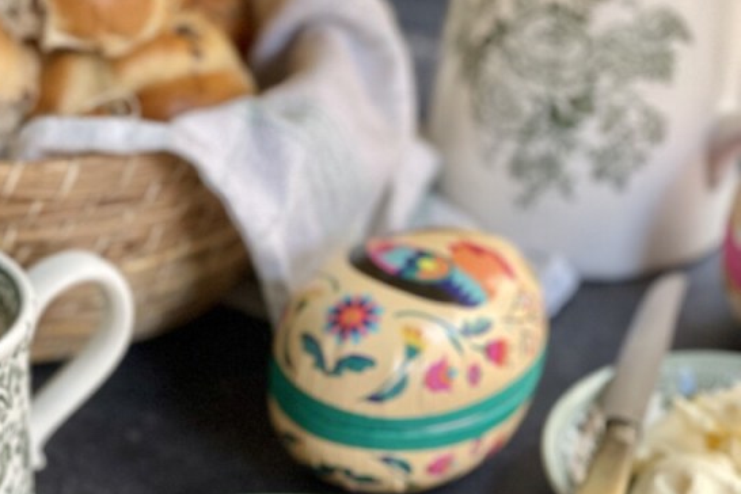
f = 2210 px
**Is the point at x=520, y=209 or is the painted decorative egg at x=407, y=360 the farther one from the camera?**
point at x=520, y=209

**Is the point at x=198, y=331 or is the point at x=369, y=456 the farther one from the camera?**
point at x=198, y=331

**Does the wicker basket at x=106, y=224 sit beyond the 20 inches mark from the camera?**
yes

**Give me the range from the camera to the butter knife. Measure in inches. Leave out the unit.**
29

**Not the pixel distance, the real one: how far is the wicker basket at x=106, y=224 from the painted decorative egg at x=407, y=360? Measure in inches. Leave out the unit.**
5

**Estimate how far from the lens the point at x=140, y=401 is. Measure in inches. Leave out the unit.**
32

